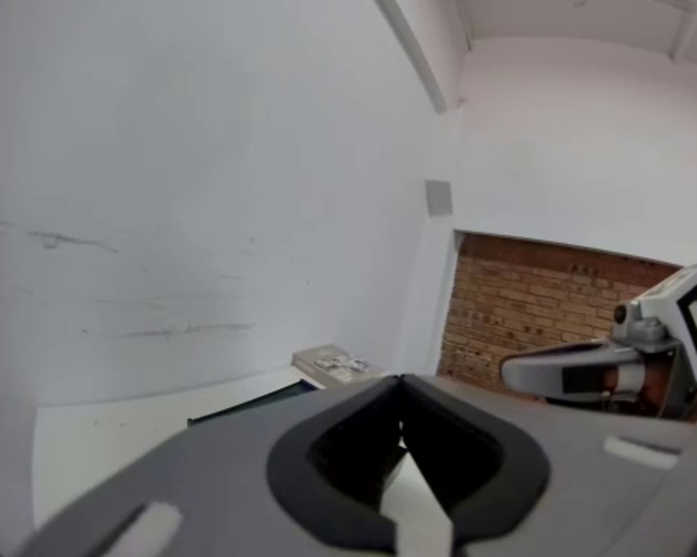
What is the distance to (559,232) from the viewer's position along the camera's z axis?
2.866ft

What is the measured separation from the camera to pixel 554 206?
88.5cm

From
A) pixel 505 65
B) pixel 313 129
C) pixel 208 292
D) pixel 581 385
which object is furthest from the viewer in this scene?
pixel 505 65

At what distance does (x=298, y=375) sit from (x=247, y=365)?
14.2 centimetres

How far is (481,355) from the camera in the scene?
1.241 metres

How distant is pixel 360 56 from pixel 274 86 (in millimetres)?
398

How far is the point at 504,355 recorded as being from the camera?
1158 millimetres

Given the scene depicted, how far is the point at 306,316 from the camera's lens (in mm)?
700

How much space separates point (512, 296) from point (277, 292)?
1.270 metres

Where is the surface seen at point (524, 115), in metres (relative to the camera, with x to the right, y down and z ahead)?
(1.031, -1.004, 0.963)

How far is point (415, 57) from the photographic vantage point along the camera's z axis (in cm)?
79.3

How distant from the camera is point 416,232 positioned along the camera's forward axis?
3.926ft

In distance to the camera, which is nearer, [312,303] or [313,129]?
[313,129]

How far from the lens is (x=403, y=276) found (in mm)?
1166

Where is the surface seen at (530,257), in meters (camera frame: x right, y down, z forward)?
(1.059, -0.120, 1.097)

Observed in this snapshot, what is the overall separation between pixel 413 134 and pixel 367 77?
0.413m

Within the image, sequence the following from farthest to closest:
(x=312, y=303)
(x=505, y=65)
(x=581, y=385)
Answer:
(x=505, y=65), (x=312, y=303), (x=581, y=385)

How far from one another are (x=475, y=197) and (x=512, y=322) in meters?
0.783

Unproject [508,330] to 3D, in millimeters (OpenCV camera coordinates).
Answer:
(935, 325, 1152)

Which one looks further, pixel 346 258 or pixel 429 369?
pixel 429 369

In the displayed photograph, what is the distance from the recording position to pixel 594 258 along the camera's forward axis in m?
0.857

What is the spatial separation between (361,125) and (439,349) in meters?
1.334
